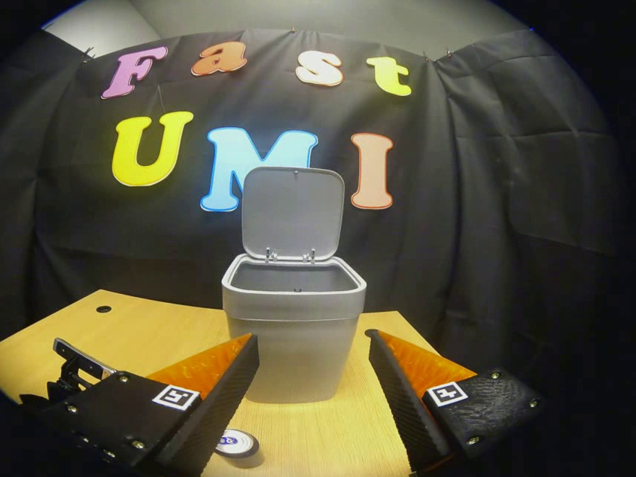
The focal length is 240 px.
Query: Look at the grey desktop bin at [309, 315]. Is the lid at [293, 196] farther from the camera than that, or closer?
Result: Farther
Query: The lid won't move. To reach it, does the grey desktop bin at [309, 315] go up or down in the image?
Result: Up
Query: Given a 50 cm finger opening, is the lid too wide? True or false?
Result: False
